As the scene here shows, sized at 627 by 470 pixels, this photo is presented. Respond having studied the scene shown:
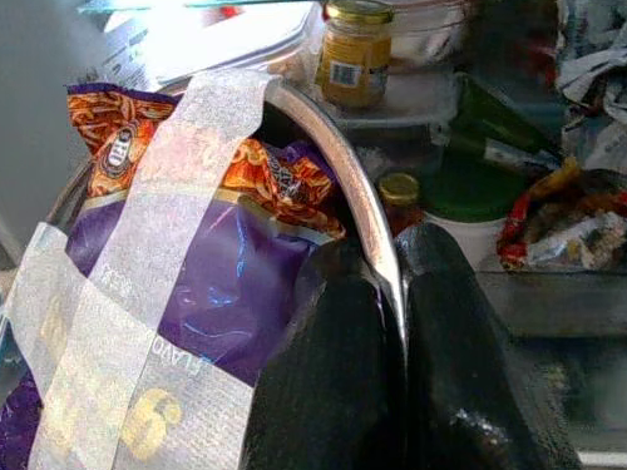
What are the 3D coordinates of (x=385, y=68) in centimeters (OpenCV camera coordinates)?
(6.8, -15.8, 47.5)

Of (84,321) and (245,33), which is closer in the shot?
(84,321)

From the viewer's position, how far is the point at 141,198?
0.428 feet

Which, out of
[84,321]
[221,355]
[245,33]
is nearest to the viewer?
[221,355]

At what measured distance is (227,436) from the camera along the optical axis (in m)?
0.10

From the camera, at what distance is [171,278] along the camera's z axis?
0.12 metres

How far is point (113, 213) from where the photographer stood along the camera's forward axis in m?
0.14

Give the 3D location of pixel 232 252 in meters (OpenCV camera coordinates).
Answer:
(-0.017, 0.004, 0.109)

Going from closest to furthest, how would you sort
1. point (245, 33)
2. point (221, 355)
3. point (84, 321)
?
point (221, 355)
point (84, 321)
point (245, 33)

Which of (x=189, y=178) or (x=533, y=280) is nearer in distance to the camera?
(x=189, y=178)

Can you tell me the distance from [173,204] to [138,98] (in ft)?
0.15

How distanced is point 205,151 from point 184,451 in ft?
0.21

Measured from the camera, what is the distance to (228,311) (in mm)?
108

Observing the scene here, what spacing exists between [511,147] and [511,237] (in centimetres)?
8.1

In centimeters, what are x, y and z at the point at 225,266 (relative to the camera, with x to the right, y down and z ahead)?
(-1.8, 0.7, 11.0)

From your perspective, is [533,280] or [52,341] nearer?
[52,341]

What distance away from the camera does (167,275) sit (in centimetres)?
11.8

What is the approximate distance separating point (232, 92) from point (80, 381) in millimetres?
81

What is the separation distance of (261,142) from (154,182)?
0.03m

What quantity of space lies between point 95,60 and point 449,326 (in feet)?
1.29

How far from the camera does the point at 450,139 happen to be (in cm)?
43.9

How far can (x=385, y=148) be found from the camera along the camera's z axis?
0.47 m

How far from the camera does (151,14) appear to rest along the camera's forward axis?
0.42 m
